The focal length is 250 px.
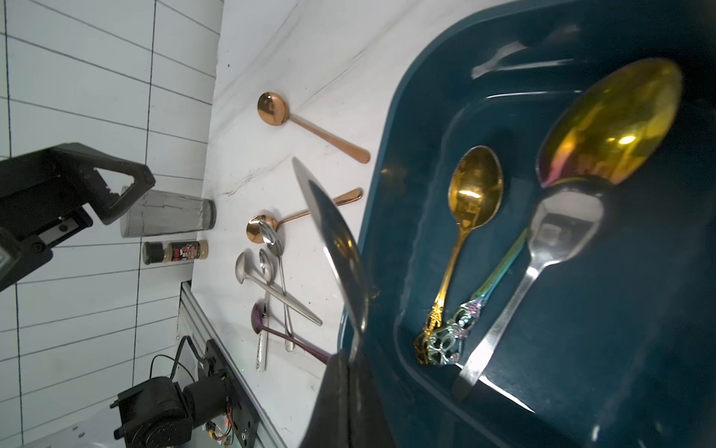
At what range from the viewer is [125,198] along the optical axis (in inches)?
7.61

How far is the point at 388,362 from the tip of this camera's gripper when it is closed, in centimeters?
13.3

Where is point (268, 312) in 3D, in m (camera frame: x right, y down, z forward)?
(-0.118, 0.123, 0.374)

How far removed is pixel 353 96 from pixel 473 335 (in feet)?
0.773

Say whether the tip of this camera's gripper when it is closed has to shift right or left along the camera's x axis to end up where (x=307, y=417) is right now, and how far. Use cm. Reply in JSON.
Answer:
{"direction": "left", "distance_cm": 5.0}

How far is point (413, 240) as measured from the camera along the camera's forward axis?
0.208 meters

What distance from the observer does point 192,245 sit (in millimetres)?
514

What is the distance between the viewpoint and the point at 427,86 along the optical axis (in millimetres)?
158

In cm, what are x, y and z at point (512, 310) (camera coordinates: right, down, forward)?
(10.9, 5.3, 16.5)

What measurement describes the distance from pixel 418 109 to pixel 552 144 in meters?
0.078

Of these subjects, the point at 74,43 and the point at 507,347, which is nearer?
the point at 507,347

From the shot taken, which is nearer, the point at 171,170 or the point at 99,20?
the point at 99,20

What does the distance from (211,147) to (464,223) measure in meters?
0.525

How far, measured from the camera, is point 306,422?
31.5cm

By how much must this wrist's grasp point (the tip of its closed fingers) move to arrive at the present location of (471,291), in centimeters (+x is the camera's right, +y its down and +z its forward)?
(9.1, -0.4, 8.9)

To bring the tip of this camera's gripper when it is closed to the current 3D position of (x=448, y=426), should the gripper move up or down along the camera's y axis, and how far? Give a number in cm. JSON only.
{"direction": "down", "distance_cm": 8.3}

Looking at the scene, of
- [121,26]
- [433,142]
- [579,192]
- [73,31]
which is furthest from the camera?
[121,26]

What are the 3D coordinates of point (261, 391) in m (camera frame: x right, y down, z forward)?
(-0.133, 0.241, 0.387)

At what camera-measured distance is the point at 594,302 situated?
141 mm

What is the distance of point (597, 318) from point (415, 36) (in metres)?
0.231

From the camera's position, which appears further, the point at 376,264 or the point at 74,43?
the point at 74,43

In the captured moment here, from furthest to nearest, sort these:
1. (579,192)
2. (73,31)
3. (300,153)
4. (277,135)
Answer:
(73,31)
(277,135)
(300,153)
(579,192)

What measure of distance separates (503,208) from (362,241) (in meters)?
0.099

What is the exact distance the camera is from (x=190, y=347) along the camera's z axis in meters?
0.566

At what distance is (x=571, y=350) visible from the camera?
0.484 ft

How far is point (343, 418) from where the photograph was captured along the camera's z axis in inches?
2.51

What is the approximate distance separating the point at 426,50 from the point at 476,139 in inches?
2.78
